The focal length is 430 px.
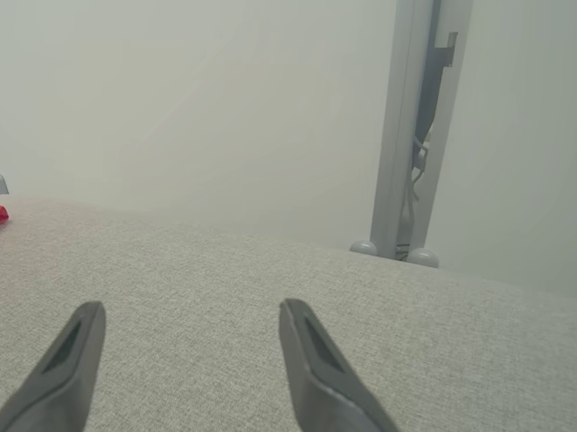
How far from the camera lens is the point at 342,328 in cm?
25.1

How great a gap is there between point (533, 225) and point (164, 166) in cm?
55.2

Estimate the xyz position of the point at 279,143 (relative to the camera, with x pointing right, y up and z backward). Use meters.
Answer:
(-0.016, 0.105, -0.667)

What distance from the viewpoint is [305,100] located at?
628mm

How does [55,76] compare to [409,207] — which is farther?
[55,76]

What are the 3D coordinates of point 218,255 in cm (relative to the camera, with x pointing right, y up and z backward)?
(-5.4, -3.0, -34.0)

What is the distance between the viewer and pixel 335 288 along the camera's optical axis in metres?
0.298

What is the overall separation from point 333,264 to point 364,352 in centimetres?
10.7

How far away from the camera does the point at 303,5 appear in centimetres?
58.5

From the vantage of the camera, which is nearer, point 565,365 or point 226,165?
point 565,365

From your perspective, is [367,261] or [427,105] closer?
[367,261]

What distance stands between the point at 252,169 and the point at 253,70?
0.144 meters

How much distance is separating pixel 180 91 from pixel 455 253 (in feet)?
1.540

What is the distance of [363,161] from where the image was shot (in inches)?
24.70

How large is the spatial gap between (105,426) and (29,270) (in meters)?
0.186

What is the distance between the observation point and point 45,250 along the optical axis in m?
0.340

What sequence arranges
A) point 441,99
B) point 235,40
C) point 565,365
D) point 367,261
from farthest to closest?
1. point 235,40
2. point 441,99
3. point 367,261
4. point 565,365

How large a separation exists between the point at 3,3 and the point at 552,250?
3.302ft

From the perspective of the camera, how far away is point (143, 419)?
0.176 m

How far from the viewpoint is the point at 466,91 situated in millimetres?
559

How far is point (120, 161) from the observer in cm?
82.6

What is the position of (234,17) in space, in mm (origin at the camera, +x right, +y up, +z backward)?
(-76, 269, -627)

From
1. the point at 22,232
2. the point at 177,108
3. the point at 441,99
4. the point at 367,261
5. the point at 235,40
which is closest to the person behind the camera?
the point at 367,261
